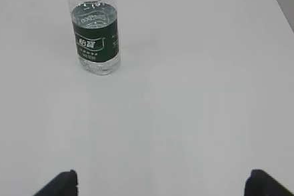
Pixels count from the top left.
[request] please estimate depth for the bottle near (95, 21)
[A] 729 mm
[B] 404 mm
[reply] B
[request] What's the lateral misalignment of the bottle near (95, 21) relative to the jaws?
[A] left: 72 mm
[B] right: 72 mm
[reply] A
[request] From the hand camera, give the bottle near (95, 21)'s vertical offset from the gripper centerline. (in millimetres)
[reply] Up: 9 mm.
